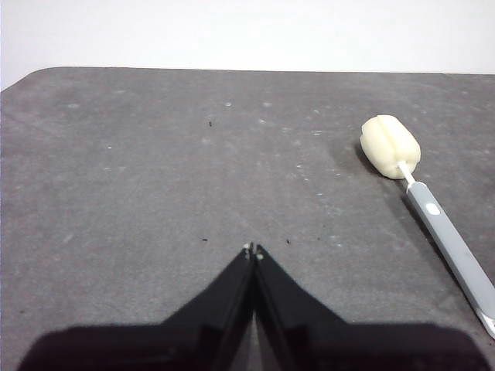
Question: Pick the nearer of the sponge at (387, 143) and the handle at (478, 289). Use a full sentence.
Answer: Between the handle at (478, 289) and the sponge at (387, 143), the nearer to the camera turns out to be the handle.

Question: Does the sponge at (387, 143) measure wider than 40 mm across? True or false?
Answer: True

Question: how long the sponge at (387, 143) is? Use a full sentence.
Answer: A ruler laid along the sponge at (387, 143) would read about 8.2 cm.

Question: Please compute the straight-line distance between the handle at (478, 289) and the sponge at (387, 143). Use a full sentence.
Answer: The straight-line distance between the handle at (478, 289) and the sponge at (387, 143) is 18.1 cm.

